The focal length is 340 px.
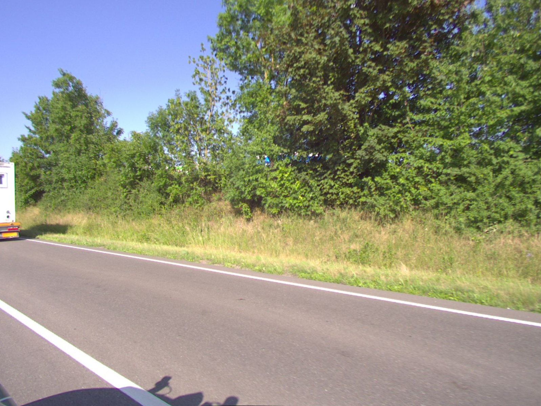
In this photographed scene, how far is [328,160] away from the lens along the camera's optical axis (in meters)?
13.2

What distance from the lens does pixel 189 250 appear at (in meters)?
11.1

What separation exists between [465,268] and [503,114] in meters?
3.82

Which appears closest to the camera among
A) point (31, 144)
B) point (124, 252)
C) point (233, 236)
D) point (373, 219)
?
point (373, 219)

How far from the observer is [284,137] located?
14205 millimetres

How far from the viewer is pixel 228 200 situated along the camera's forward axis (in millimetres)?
16158

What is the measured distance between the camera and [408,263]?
8.23m

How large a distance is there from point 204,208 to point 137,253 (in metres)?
5.35

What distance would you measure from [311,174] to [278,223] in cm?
210

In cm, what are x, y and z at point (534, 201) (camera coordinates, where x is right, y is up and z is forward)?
(584, 2, 799)

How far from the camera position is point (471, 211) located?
9.30 meters

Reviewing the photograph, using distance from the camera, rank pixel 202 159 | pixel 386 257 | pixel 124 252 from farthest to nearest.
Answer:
pixel 202 159, pixel 124 252, pixel 386 257

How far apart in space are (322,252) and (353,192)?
223cm

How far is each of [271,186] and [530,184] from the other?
728cm

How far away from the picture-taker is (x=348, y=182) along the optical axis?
11.1m

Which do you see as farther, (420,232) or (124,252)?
(124,252)

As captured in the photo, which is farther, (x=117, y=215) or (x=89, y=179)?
(x=89, y=179)

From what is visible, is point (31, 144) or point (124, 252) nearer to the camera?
point (124, 252)

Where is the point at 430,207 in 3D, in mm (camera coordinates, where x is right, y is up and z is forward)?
(4304, -107, 9505)

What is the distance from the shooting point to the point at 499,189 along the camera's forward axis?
28.9ft

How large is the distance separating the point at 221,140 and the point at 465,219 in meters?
10.3

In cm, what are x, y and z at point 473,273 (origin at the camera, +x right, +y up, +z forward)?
(413, -139, 725)

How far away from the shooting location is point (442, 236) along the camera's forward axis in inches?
358
